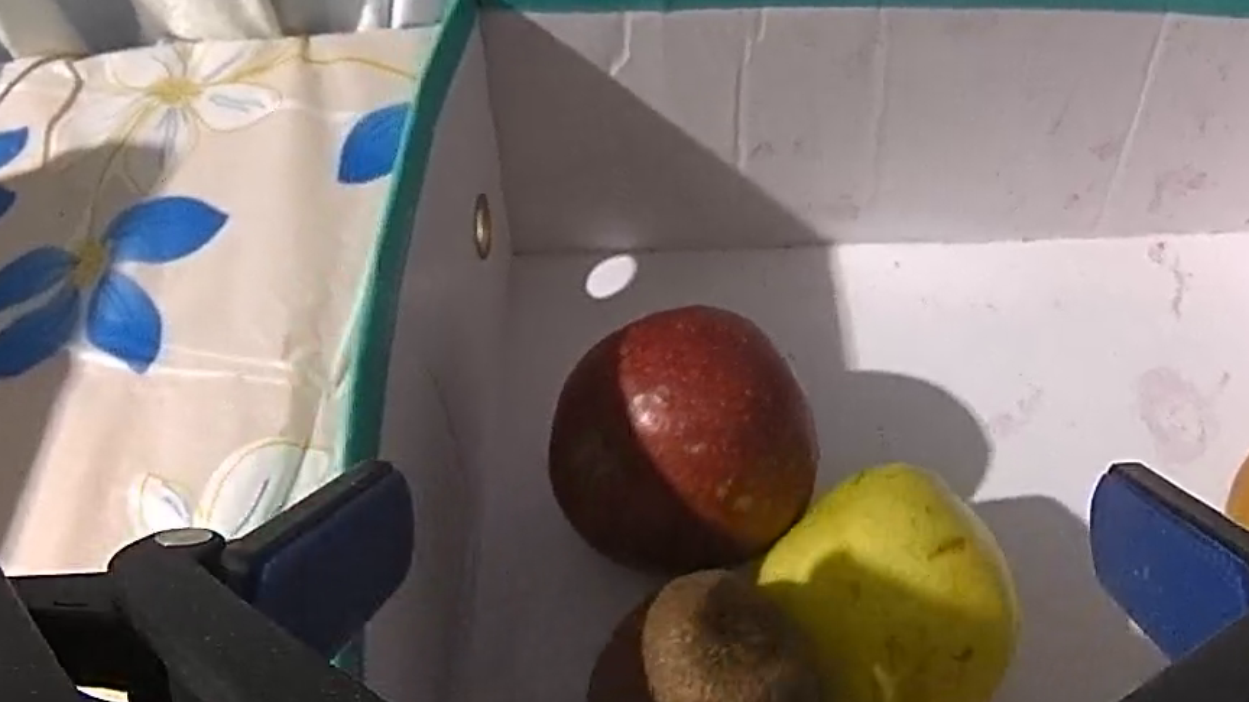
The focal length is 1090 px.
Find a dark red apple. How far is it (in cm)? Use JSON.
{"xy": [683, 435], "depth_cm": 23.4}
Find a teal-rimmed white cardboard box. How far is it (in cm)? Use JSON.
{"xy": [1035, 110], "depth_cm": 32.9}
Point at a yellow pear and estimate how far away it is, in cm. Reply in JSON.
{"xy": [896, 595], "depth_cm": 21.3}
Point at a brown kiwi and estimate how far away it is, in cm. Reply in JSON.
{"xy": [722, 656], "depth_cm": 19.6}
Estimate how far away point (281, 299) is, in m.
0.335
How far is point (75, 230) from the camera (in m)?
0.353
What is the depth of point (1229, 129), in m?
0.339
